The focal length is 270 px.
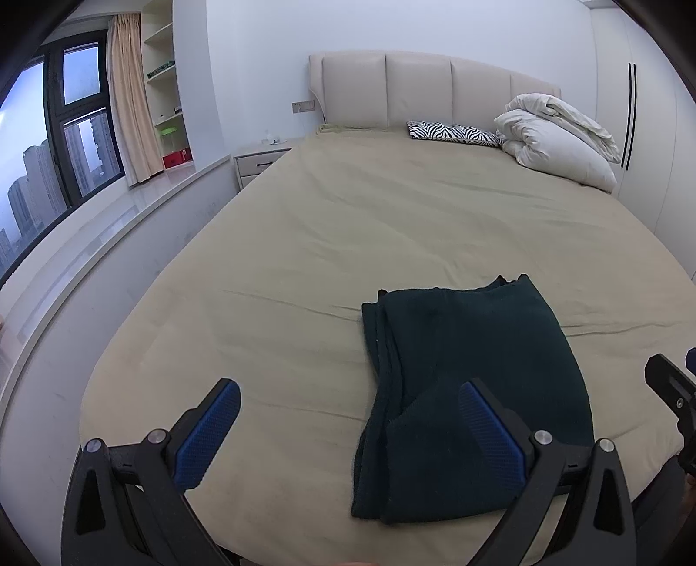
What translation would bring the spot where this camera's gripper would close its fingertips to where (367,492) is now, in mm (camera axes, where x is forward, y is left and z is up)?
(38, -16, -110)

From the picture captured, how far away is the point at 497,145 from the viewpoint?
1.266 m

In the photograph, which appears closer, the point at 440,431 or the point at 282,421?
the point at 440,431

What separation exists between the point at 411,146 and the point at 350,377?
4.228ft

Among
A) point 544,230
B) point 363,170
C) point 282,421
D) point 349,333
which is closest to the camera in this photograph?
point 282,421

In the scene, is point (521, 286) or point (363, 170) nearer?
point (521, 286)

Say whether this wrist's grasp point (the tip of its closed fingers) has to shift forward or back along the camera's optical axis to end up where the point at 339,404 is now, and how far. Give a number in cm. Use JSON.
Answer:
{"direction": "forward", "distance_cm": 11.5}

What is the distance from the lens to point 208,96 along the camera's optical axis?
165.2cm

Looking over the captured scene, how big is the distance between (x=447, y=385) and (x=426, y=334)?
2.47 inches

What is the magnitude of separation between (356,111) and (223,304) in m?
1.872

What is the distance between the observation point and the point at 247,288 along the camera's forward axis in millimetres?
386

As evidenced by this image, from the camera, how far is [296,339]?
0.309m

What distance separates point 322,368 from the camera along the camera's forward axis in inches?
10.94

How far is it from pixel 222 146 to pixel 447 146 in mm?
1908

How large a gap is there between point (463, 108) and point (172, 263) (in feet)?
6.349

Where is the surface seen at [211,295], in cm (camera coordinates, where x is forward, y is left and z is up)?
(37.7, 20.7, 1.1)

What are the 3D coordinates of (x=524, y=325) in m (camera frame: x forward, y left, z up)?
(0.248, -0.195, -0.025)

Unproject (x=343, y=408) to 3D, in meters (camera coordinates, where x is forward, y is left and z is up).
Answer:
(0.243, 0.003, -0.100)

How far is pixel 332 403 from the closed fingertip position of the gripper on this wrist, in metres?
0.133

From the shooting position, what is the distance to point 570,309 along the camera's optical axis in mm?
310

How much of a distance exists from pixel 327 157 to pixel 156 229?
1115 mm

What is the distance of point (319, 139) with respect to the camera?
1.410 m

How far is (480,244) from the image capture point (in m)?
0.447

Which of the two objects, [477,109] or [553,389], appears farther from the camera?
[477,109]

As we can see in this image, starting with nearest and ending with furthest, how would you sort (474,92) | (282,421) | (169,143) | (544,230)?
(282,421) < (544,230) < (474,92) < (169,143)

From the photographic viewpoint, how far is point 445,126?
1.339 meters

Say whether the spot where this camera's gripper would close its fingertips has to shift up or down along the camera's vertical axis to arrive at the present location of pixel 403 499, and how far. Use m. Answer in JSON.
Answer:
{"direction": "down", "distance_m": 0.103}
